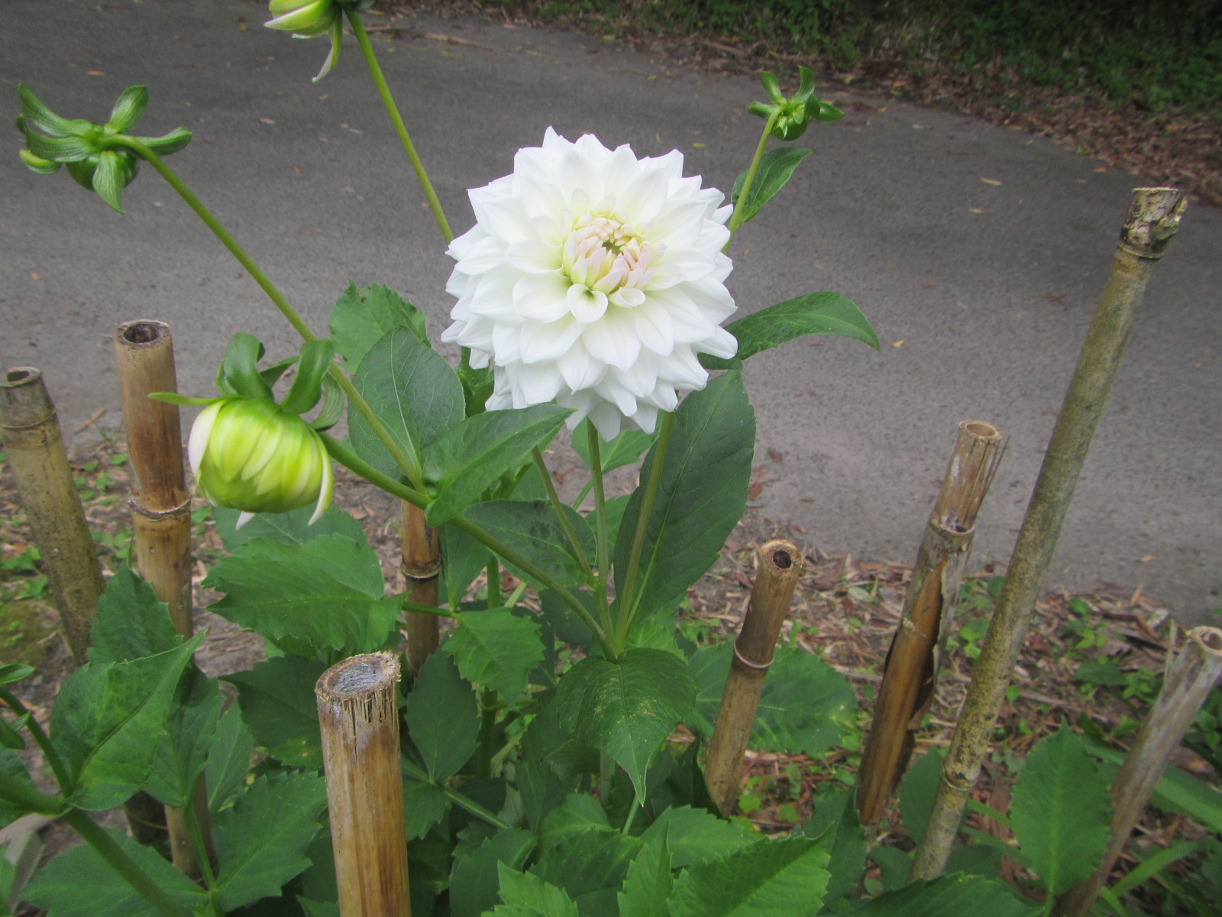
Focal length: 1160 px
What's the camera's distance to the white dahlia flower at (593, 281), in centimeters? Roughly 43.7 cm from the viewpoint.
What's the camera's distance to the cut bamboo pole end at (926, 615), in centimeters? Roughly 61.5 cm from the viewpoint.
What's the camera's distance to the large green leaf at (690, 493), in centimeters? Roughly 53.6 cm from the viewpoint.
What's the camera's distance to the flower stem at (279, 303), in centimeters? Roughly 41.8 cm from the viewpoint.
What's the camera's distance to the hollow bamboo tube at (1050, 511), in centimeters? Roughly 52.6 cm from the viewpoint.
